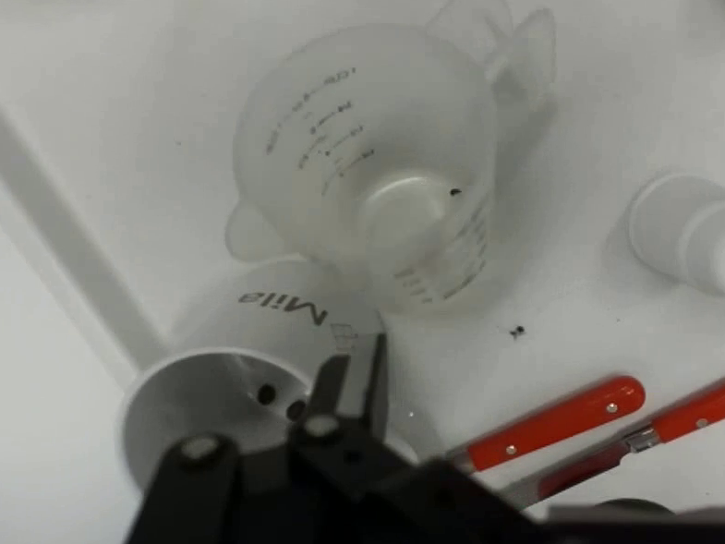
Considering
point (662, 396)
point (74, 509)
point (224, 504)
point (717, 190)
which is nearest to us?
point (224, 504)

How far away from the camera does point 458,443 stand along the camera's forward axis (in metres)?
0.33

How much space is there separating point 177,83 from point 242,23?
38mm

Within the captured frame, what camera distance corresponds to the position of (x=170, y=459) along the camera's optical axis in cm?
10.9

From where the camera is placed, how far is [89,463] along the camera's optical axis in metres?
0.36

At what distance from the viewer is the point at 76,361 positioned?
1.137ft

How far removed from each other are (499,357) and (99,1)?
0.749ft

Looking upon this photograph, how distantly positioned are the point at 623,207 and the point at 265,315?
0.16 metres

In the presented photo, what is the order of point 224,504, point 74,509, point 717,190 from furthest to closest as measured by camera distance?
point 74,509 → point 717,190 → point 224,504

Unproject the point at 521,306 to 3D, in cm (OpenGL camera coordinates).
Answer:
(7.2, -1.6, -30.3)

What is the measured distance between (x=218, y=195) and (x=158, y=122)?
0.04 meters

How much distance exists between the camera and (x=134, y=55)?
29.7 cm

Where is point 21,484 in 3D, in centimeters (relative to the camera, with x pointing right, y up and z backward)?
(-17.6, -11.1, -37.4)

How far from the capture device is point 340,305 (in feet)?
0.92

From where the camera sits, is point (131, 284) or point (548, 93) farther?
point (131, 284)

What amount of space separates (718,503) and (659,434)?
0.06 m

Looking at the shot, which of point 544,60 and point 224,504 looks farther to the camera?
point 544,60

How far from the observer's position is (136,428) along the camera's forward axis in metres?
0.24

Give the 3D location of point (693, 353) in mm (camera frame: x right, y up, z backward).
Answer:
(152, -37, -297)

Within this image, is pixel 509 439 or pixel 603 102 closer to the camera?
pixel 603 102

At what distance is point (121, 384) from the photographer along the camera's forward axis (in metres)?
0.33

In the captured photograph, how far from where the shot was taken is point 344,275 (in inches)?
11.89

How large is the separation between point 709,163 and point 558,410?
0.420 feet
